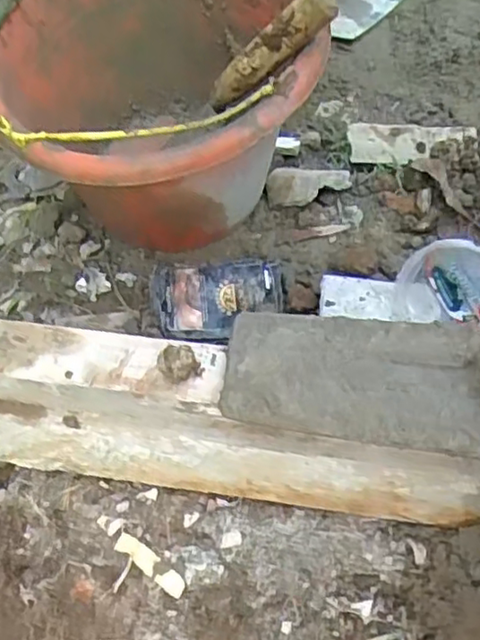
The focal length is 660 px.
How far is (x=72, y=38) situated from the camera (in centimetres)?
65.1

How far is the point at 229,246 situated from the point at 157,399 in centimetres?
29.1

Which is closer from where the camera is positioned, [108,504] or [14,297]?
[108,504]

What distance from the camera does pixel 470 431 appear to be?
36.1 cm

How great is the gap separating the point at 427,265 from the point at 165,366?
11.22 inches

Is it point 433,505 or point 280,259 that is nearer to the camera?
point 433,505

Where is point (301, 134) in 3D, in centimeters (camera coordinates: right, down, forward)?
(7.2, -21.7, 76.3)

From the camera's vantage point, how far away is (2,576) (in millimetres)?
495

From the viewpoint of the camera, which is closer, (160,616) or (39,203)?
(160,616)

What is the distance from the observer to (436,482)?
41.1 centimetres

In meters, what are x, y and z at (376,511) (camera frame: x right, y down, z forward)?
(0.095, 0.133, 0.467)

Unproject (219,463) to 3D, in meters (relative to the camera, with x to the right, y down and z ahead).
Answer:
(-0.013, 0.095, 0.438)

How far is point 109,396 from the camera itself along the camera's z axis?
0.410m

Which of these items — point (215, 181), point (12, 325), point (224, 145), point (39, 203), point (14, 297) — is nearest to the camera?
point (12, 325)

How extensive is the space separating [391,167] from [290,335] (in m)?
0.366

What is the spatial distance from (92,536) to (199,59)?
507mm

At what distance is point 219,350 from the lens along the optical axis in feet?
1.353

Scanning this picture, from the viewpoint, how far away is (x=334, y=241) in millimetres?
662

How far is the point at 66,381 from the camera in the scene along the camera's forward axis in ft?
1.317

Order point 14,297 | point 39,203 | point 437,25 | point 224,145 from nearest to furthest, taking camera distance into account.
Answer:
point 224,145 < point 14,297 < point 39,203 < point 437,25

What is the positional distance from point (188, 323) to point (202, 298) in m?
0.028

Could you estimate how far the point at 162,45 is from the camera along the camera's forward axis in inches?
27.80

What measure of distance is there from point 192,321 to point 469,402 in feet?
0.850
